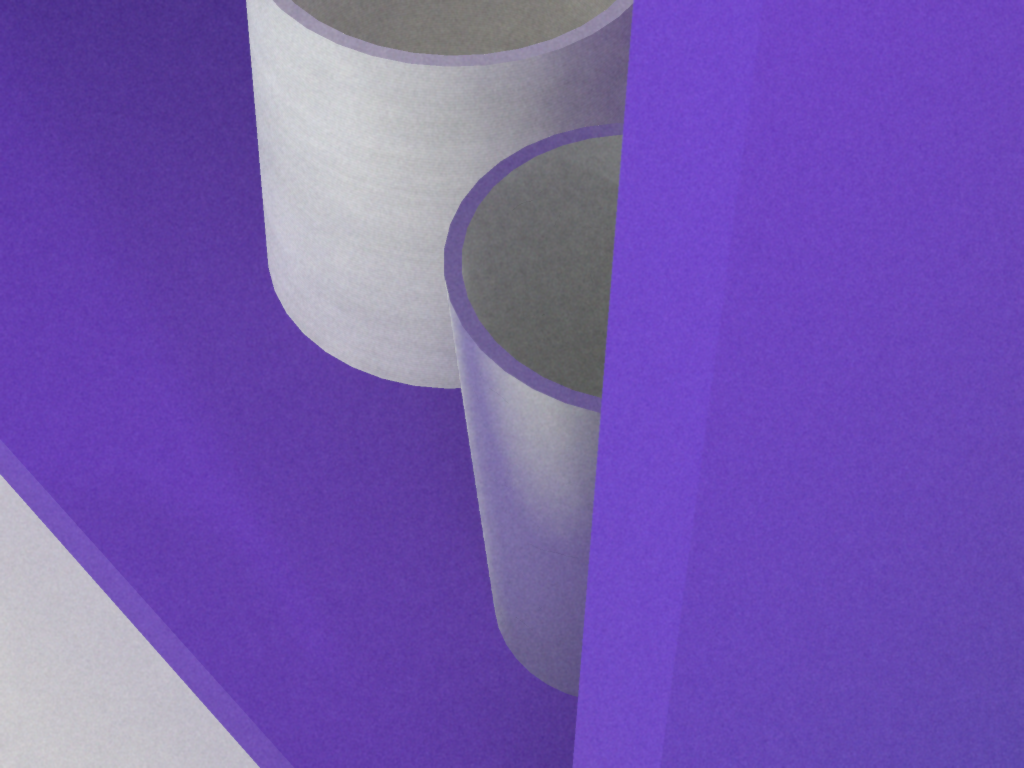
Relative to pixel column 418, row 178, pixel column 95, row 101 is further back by 0.102 m.
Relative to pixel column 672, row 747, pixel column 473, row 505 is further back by 0.175 m.
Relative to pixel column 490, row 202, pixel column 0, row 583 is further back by 0.083 m.
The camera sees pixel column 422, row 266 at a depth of 0.475 m.
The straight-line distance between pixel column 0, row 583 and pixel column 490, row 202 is 0.150 m.
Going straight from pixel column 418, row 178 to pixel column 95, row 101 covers 0.132 m.
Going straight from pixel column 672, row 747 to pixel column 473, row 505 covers 0.179 m.
